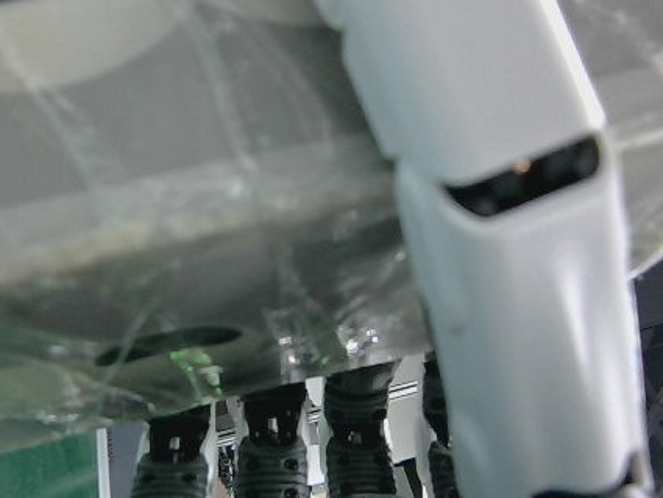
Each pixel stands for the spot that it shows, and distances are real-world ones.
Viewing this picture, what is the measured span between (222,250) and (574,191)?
5.6cm

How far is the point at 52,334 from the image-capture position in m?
0.14

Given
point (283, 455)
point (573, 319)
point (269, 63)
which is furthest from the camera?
point (283, 455)

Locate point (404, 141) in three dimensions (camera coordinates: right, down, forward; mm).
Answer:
(11, -16, 112)

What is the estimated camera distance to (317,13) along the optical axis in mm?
132

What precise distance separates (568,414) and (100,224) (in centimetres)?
7.7

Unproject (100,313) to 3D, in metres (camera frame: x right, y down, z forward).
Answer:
(-0.043, 0.012, 0.131)

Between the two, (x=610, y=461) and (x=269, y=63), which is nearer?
(x=610, y=461)

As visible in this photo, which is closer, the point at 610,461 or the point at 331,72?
the point at 610,461

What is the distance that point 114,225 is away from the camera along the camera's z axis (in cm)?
11.5

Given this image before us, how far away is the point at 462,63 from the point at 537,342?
0.04 m

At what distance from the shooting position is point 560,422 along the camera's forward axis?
106 millimetres

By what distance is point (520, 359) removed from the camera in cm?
10.6

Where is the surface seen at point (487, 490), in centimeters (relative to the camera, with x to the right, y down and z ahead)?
(2.4, 3.8, 11.3)

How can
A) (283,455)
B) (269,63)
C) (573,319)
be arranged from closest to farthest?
(573,319) < (269,63) < (283,455)

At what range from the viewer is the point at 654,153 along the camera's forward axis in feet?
0.43

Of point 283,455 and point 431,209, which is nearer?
point 431,209

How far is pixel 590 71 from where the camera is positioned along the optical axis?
131mm

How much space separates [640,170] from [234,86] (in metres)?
0.07

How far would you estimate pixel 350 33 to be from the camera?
0.387ft

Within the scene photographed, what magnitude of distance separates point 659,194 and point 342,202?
0.07 metres

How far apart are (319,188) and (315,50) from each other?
1.04 inches

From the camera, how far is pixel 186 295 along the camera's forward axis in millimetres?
134
